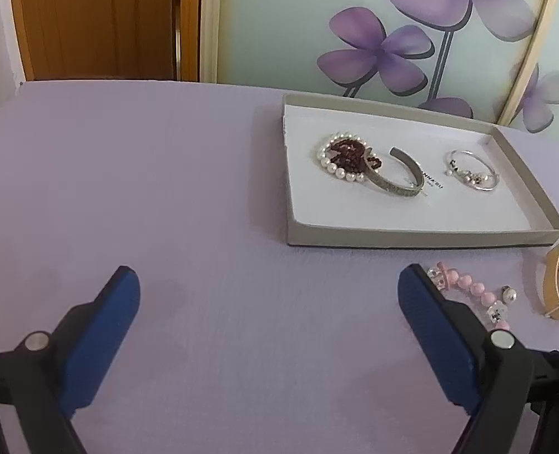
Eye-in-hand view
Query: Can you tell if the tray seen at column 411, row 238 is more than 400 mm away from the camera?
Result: No
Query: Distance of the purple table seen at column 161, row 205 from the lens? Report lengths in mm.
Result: 266 mm
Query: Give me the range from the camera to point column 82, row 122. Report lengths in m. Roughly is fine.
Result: 0.32 m
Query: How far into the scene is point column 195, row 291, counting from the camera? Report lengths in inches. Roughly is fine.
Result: 9 in
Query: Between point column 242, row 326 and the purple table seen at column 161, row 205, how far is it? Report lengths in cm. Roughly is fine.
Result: 12 cm
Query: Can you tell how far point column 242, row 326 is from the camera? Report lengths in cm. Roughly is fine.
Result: 21 cm
